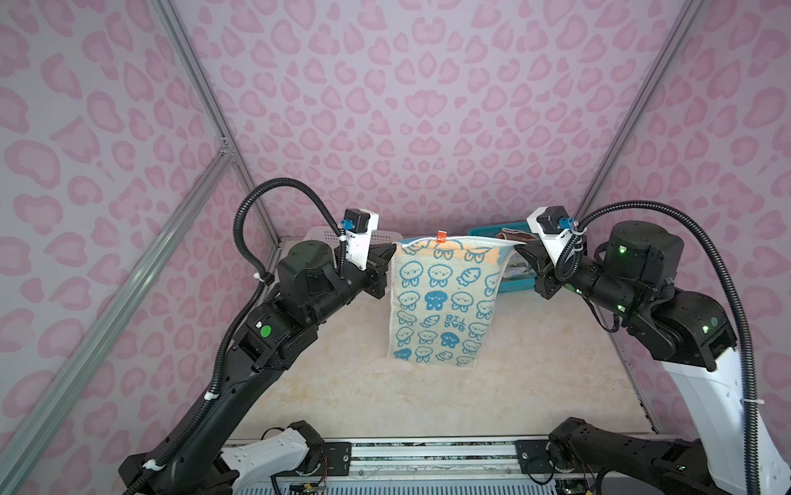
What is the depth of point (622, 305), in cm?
40.3
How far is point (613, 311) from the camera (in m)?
0.42
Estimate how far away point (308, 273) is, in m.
0.39
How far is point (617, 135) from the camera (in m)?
0.94
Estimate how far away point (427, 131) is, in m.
0.94
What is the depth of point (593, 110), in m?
0.89
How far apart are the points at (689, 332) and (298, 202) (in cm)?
111.1
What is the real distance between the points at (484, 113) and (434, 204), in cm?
35.4
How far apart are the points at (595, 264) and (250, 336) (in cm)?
48.9
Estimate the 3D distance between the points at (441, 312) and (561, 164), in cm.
69.9
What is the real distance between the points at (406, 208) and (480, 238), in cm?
65.8
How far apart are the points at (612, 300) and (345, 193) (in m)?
0.91
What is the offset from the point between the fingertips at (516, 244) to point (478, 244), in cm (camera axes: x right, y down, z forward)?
-7.2, 0.0, -1.6
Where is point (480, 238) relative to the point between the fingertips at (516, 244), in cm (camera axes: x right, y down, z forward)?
-7.1, -1.0, -2.5
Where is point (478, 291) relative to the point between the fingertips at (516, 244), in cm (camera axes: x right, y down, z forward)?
-5.0, 9.1, 7.7
